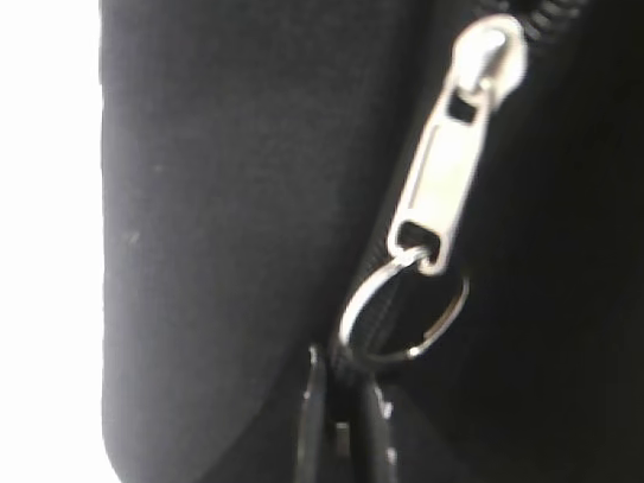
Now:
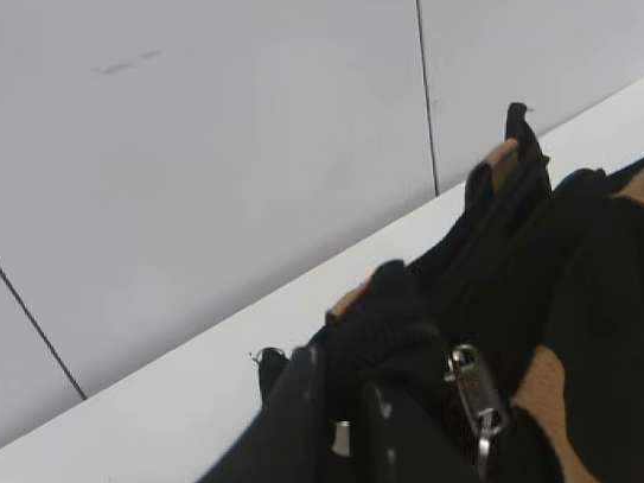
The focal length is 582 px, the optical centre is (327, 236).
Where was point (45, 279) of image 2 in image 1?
out of view
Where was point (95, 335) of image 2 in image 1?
out of view
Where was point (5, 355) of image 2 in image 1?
out of view
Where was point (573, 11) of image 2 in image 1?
out of view
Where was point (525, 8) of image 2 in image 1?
out of view
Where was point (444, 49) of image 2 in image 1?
out of view
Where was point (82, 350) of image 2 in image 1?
out of view
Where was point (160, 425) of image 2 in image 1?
out of view
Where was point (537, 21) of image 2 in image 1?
out of view
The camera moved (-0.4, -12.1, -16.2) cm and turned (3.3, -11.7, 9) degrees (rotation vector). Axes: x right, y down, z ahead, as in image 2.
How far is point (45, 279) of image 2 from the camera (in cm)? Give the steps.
Match in image 1: out of view, so can't triangulate
Depth by eye ≈ 42.6 cm
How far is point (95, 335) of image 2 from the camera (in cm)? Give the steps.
Match in image 1: out of view, so can't triangulate
Depth by eye ≈ 47.1 cm
